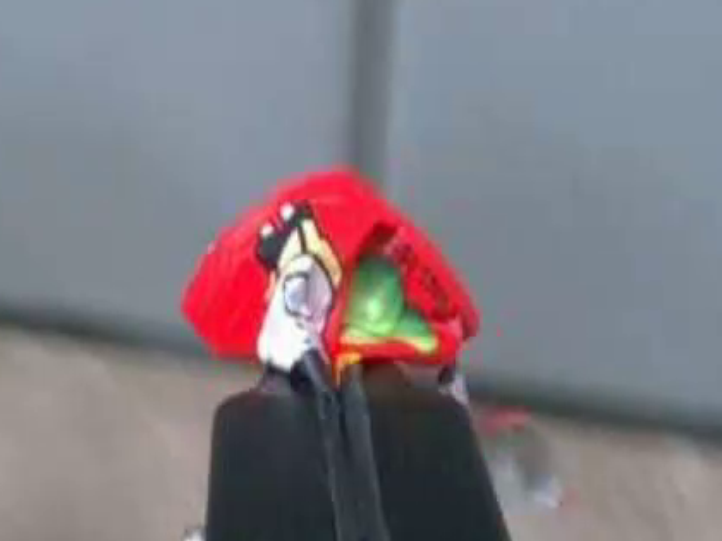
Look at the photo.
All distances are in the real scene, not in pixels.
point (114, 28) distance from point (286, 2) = 10 centimetres
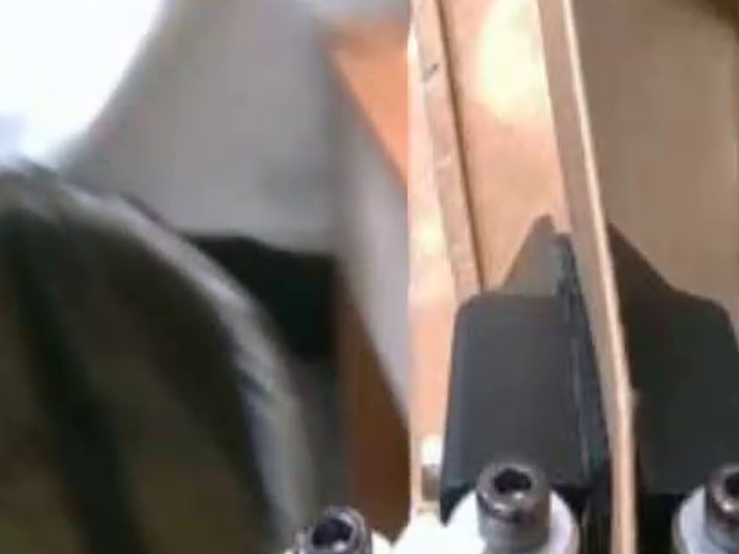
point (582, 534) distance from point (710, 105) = 11 centimetres
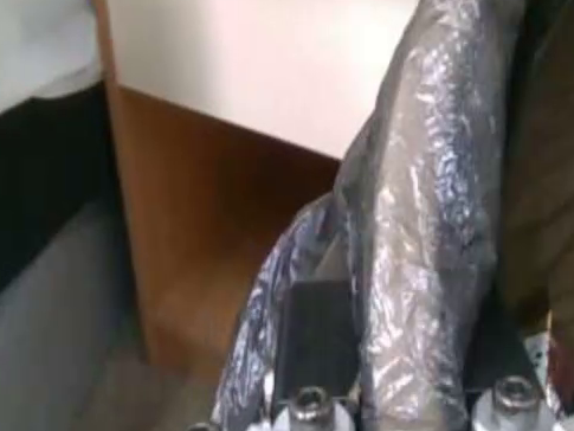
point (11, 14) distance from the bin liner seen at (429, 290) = 42 centimetres
